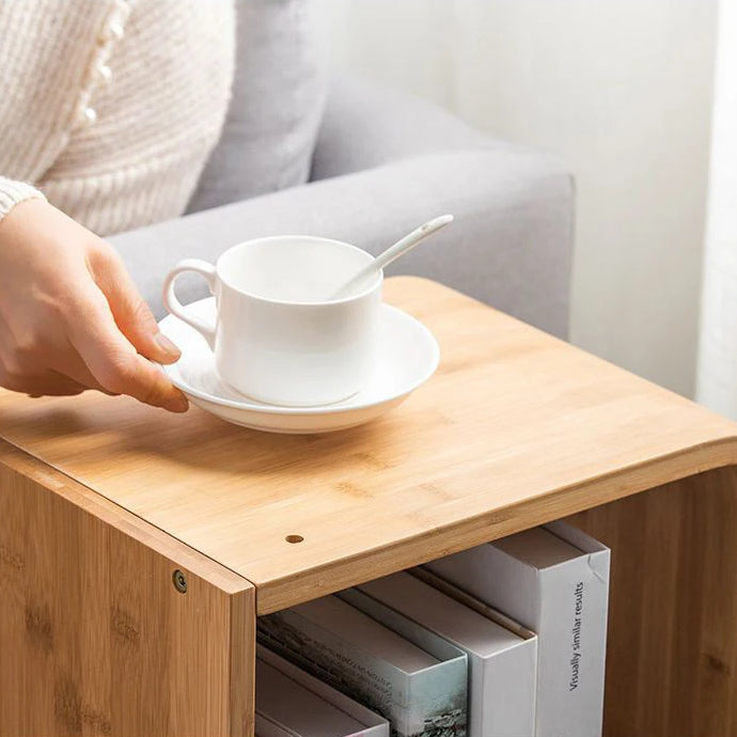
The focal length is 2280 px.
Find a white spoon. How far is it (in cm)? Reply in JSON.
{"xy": [393, 254], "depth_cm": 124.1}
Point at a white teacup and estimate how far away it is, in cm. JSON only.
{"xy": [287, 318], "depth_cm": 121.3}
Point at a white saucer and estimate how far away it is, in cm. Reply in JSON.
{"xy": [360, 408], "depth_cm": 122.8}
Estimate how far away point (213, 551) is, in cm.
113.5
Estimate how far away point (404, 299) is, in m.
1.457
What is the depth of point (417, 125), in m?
1.759
